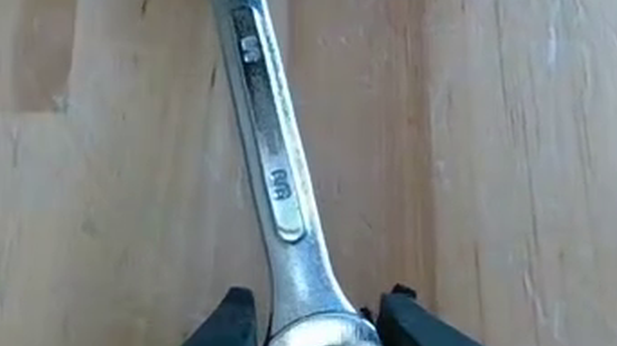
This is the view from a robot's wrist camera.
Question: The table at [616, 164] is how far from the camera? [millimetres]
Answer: Approximately 114 mm

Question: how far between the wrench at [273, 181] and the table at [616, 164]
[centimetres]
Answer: Approximately 6.6 cm

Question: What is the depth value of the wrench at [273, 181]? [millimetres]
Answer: Approximately 97 mm

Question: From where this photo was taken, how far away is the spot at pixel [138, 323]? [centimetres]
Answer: Approximately 9.4 cm

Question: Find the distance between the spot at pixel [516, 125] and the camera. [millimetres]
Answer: Approximately 112 mm

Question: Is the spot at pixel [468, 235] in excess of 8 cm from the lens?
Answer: Yes

